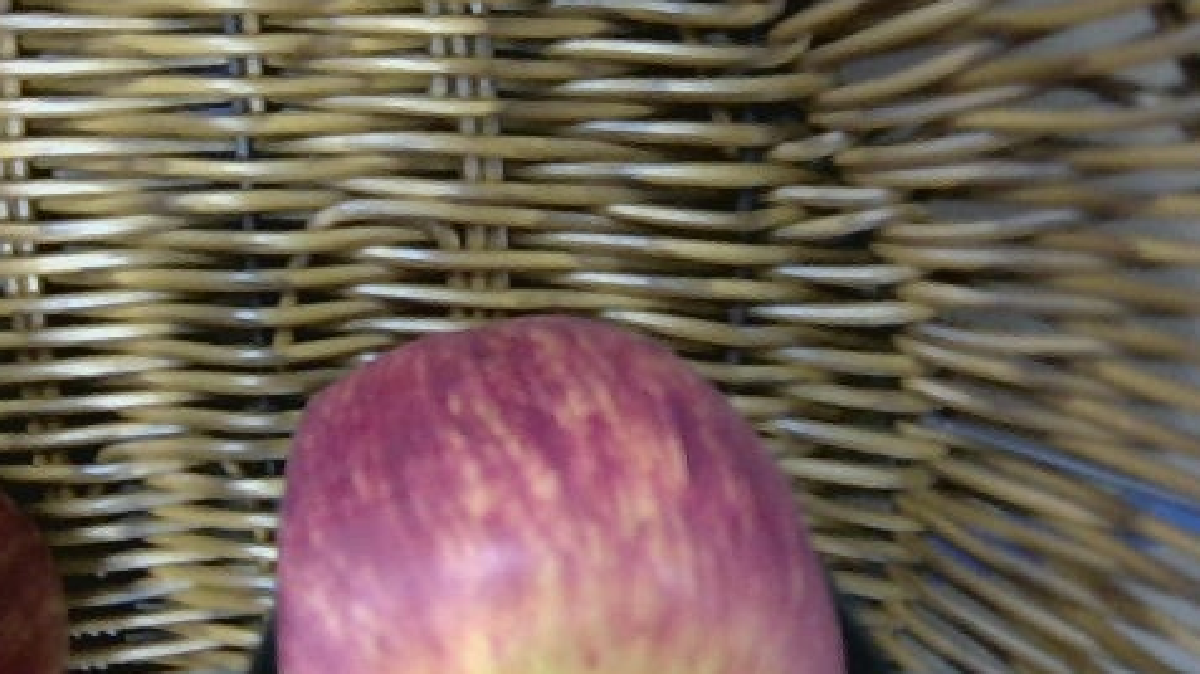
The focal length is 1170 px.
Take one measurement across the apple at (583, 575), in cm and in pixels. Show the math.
Actual size ≈ 5.2 cm
Edge pixels: (277, 575), (823, 575)
Size in the image = 823 - 277 = 546 px
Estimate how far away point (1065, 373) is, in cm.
14.5
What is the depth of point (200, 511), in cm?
17.0
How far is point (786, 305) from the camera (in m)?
0.159
